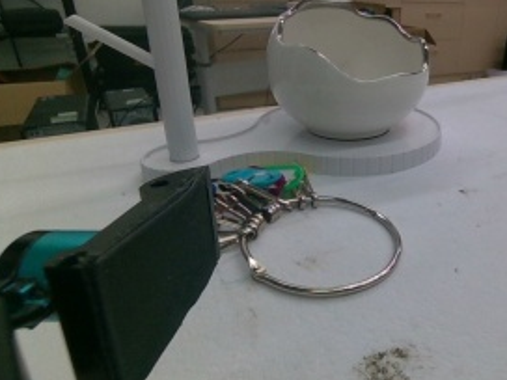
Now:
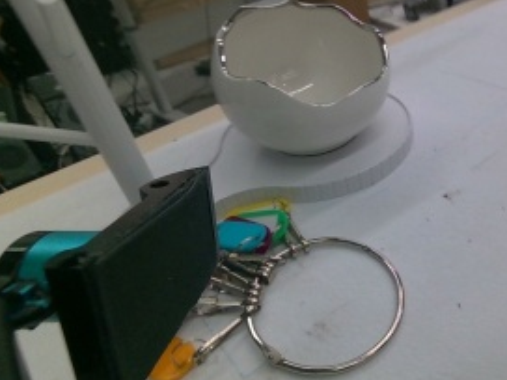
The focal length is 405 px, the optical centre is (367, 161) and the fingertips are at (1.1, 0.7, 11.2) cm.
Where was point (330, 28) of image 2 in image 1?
[381, 36]
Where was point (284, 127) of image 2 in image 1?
[321, 101]
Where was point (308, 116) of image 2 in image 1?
[345, 91]
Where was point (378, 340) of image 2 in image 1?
[365, 278]
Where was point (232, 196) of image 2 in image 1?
[256, 152]
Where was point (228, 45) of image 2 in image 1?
[287, 26]
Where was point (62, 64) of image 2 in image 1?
out of view
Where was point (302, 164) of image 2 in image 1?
[329, 143]
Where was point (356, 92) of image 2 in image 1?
[393, 77]
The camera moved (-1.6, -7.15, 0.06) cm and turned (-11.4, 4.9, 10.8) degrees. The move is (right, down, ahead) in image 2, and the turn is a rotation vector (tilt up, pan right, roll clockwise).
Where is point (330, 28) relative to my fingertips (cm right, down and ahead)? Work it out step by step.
In image 1: (381, 36)
Lens distortion: small
Without the rotation = (381, 36) rotated by (11.4, -4.9, -10.8) degrees = (312, -57)
Parallax in y = -57 - 28 = -85 px
Pixels from centre = -57 - 161 = -218 px
Depth = (focal length * move down - pixels from centre * move ahead) / parallax = (405 * (-7.15) - (-218) * 0.06) / (-85) = (-2895.75 - (-13.08)) / (-85) = -2882.67 / (-85) = 33.9 cm
Right of the camera = (x - centre x) * depth / focal length = (330 - 367) * 33.9 / 405 = -3.1 cm
Down from the camera = (y - centre y) * depth / focal length = (28 - 161) * 33.9 / 405 = -11.1 cm
From the fingertips = (right, down, depth) - fingertips = (-3.1, -11.1, 33.9) - (1.1, 0.7, 11.2) = (-4.2, -11.8, 22.7) cm
Would the fingertips close on that exact spot? no
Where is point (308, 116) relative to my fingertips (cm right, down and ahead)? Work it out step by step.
In image 1: (345, 91)
Lens distortion: small
Without the rotation = (345, 91) rotated by (11.4, -4.9, -10.8) degrees = (286, 12)
Parallax in y = 12 - 116 = -104 px
Pixels from centre = 12 - 161 = -149 px
Depth = (focal length * move down - pixels from centre * move ahead) / parallax = (405 * (-7.15) - (-149) * 0.06) / (-104) = (-2895.75 - (-8.94)) / (-104) = -2886.81 / (-104) = 27.8 cm
Right of the camera = (x - centre x) * depth / focal length = (308 - 367) * 27.8 / 405 = -4.0 cm
Down from the camera = (y - centre y) * depth / focal length = (116 - 161) * 27.8 / 405 = -3.1 cm
From the fingertips = (right, down, depth) - fingertips = (-4.0, -3.1, 27.8) - (1.1, 0.7, 11.2) = (-5.1, -3.8, 16.6) cm
Would the fingertips close on that exact spot? no
